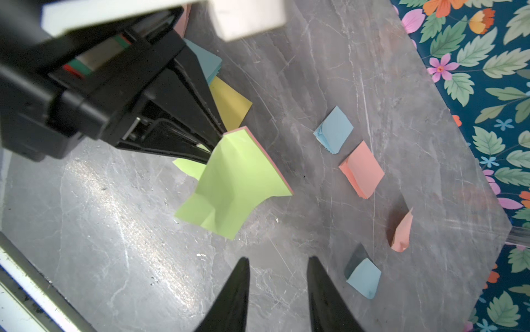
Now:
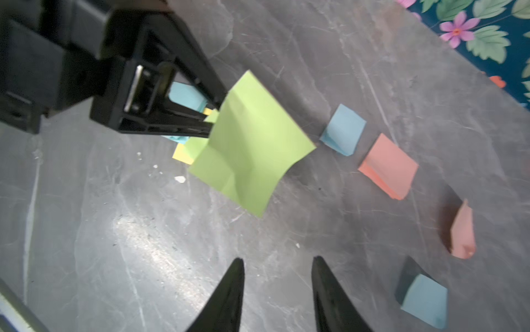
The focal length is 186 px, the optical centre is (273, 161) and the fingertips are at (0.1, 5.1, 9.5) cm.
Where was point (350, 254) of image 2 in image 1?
[317, 234]
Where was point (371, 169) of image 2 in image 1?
[349, 169]
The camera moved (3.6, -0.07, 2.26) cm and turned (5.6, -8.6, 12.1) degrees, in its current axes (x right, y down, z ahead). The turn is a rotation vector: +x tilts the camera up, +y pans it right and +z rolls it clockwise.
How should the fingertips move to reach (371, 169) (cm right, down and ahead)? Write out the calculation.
Match in image 1: (349, 169)
Lens distortion: small
With the camera's turn undone = (349, 169) rotated by (-5.6, 8.6, -12.1) degrees = (386, 168)
Parallax in x = 386 - 371 = 15 px
Pixels from centre = 386 - 273 = 113 px
Depth = (focal length × move right - pixels from centre × move ahead) / parallax = (186 × 3.6 - 113 × 2.26) / 15 = (669.6 - 255.38) / 15 = 414.22 / 15 = 27.6 cm
Right of the camera = (x - centre x) × depth / focal length = (371 - 273) × 27.6 / 186 = 14.5 cm
Down from the camera = (y - centre y) × depth / focal length = (169 - 161) × 27.6 / 186 = 1.2 cm
From the fingertips = (right, down, depth) - fingertips = (14.5, 1.2, 27.6) - (0.1, 5.1, 9.5) = (14.4, -3.9, 18.1) cm
Between the fingers? no
